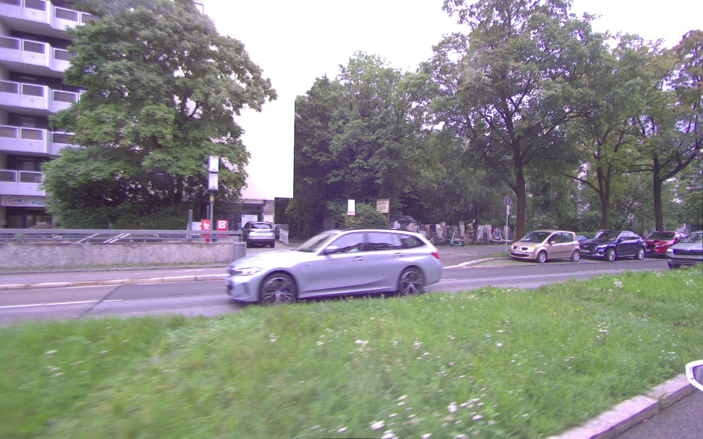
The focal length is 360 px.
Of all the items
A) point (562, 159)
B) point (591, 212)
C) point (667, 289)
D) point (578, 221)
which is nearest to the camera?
point (667, 289)

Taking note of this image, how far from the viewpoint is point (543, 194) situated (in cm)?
3930

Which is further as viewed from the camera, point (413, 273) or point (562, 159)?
point (562, 159)

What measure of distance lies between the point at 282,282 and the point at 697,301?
7201 millimetres

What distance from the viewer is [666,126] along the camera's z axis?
77.8ft

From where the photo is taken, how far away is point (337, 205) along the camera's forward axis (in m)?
29.5

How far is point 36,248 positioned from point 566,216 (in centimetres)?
4313

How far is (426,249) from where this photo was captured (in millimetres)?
7917

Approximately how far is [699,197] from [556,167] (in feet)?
88.1

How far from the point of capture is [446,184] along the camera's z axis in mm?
44292

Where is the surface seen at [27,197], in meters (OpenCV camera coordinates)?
(-22.21, -1.61, 24.53)

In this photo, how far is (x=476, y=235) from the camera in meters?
30.7

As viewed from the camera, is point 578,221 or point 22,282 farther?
point 578,221

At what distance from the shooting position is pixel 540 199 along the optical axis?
3988cm

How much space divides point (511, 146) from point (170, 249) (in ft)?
60.0

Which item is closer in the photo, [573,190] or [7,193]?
[7,193]

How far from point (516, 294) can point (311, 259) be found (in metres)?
3.71

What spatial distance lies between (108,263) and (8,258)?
101 inches

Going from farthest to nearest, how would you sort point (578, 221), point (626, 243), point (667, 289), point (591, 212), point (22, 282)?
point (578, 221)
point (591, 212)
point (626, 243)
point (22, 282)
point (667, 289)

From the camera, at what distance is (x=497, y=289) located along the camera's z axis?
6.76 metres

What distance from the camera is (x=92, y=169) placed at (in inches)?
637

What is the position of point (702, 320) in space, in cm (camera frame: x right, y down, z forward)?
(515, 140, 533)

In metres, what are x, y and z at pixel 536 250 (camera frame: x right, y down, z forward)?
(9.01, 1.34, 17.85)
